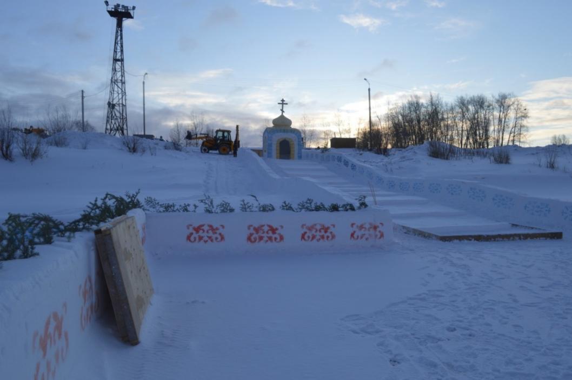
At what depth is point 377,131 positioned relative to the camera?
47.8m

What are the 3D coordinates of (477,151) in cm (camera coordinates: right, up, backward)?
(1298, 260, -2925)

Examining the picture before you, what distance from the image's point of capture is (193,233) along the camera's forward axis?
7.62 metres

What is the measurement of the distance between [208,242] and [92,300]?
3840mm

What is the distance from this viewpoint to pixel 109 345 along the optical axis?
12.3 feet

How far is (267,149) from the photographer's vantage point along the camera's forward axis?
25.1 m

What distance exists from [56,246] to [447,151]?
82.6 feet

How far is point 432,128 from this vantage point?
51156mm

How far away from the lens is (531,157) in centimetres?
2669

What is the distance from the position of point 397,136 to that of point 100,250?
50869 millimetres

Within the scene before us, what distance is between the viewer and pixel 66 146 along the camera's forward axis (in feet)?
79.8

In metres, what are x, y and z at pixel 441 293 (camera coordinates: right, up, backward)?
(2.02, -1.34, -5.61)

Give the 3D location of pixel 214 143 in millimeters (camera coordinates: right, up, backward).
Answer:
(-4880, 3191, -29656)

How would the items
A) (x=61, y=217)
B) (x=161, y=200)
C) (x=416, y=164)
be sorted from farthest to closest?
(x=416, y=164) → (x=161, y=200) → (x=61, y=217)

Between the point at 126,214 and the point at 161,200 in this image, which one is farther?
the point at 161,200

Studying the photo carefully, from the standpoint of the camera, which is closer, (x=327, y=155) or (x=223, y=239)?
(x=223, y=239)

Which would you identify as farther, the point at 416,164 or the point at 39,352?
the point at 416,164

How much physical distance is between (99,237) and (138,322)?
2.99ft

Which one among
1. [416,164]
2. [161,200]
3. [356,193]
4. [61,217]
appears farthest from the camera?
[416,164]

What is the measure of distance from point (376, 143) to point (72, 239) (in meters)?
41.6

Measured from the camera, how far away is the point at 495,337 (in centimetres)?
423

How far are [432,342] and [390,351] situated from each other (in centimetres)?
47

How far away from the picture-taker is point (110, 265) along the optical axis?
12.2 feet
